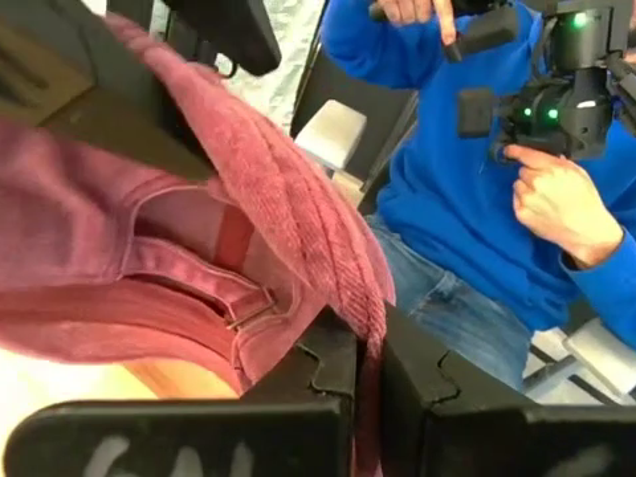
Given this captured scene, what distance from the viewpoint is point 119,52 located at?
8.5cm

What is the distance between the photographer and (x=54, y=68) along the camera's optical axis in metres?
0.077

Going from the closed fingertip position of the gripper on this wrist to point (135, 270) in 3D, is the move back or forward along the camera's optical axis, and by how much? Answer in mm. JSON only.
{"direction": "forward", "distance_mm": 47}

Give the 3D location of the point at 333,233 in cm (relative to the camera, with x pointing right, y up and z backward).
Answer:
(0.3, 0.1, -9.2)

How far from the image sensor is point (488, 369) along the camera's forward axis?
2.106 ft

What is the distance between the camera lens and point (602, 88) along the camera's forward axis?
0.425 metres

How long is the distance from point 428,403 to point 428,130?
739mm

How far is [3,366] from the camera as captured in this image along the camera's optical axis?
0.236 meters

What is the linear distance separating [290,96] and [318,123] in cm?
144.8

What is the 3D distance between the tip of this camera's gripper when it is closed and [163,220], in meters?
0.086

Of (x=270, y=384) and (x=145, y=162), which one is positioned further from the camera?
(x=145, y=162)

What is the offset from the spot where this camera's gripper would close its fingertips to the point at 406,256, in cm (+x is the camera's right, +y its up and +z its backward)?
(14.1, -1.1, -63.4)

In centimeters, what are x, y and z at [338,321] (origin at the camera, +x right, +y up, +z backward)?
(0.4, -1.7, -8.8)

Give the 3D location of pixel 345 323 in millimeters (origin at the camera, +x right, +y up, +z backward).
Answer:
(6, -17, -86)

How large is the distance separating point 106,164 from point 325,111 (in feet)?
2.463

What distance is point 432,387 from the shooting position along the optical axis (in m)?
0.062

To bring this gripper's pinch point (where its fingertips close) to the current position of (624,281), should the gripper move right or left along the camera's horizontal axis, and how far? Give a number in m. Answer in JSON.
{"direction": "right", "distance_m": 0.371}

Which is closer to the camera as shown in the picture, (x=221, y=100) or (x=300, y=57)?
(x=221, y=100)

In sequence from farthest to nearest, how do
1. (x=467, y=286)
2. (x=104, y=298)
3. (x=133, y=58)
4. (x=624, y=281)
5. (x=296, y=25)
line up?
(x=296, y=25) > (x=467, y=286) > (x=624, y=281) > (x=104, y=298) > (x=133, y=58)

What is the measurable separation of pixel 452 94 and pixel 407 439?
2.355ft

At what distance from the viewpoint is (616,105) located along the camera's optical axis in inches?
16.77

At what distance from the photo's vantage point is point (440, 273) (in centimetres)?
72.5

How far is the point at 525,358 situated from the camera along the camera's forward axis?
2.357 ft

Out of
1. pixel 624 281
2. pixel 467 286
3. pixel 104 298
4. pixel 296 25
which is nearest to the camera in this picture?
pixel 104 298

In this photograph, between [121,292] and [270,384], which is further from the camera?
[121,292]

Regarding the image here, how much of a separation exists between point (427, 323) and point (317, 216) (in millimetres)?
631

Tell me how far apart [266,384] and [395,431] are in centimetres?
2.5
